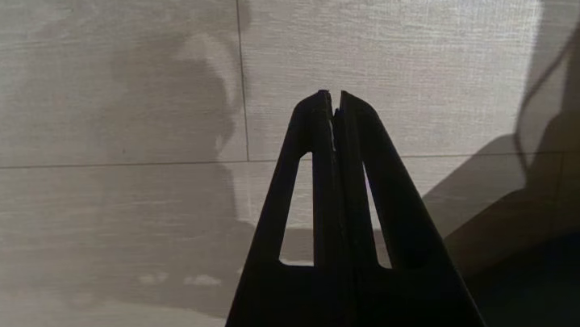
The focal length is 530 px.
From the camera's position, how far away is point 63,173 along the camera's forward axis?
482mm

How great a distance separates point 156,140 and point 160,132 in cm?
1.0

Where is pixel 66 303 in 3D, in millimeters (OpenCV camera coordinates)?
(-231, 144, 548)

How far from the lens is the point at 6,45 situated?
431mm

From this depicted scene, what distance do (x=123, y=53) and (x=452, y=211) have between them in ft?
1.075

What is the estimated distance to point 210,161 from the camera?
47.4 cm

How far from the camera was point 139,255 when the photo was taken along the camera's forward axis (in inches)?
20.47

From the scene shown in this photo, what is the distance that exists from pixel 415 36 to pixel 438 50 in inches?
0.91

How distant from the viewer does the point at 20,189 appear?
491 mm

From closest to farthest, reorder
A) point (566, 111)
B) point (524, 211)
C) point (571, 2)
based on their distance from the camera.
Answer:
point (571, 2)
point (566, 111)
point (524, 211)

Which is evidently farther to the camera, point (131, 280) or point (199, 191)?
point (131, 280)

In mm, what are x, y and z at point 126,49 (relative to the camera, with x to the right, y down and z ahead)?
(-136, -95, 430)

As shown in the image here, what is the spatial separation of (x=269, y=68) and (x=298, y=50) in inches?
1.15

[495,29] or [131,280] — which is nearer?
[495,29]

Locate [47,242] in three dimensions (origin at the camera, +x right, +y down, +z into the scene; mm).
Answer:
(-237, 76, 516)

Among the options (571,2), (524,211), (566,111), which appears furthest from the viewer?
(524,211)

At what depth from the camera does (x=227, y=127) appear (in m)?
0.459

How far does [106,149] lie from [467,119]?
12.63 inches

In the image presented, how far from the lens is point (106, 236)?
511 mm

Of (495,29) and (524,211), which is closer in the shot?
(495,29)

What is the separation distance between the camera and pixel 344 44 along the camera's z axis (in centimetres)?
42.5

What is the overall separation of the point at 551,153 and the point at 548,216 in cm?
6.7

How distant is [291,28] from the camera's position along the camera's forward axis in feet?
1.379
